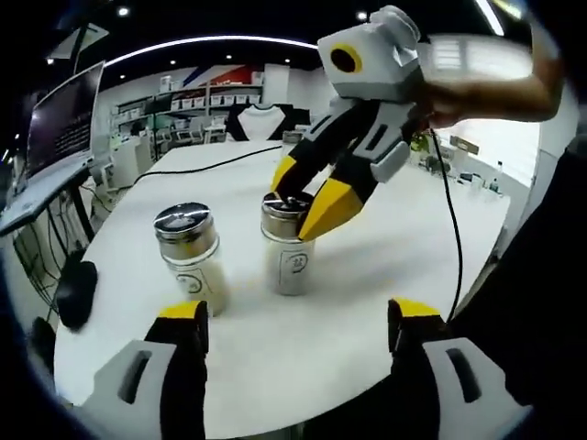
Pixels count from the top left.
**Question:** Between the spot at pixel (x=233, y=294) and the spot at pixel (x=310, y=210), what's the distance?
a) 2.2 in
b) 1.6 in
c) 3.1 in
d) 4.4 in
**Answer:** d

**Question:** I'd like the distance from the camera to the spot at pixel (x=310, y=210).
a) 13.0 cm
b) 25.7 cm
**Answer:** a

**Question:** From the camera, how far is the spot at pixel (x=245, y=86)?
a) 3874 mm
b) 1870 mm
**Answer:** a

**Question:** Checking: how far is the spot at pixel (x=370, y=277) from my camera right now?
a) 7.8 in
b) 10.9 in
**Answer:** a

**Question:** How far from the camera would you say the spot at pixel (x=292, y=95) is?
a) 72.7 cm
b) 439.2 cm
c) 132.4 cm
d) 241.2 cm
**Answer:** b

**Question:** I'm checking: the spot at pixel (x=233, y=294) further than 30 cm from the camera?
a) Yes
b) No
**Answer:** b

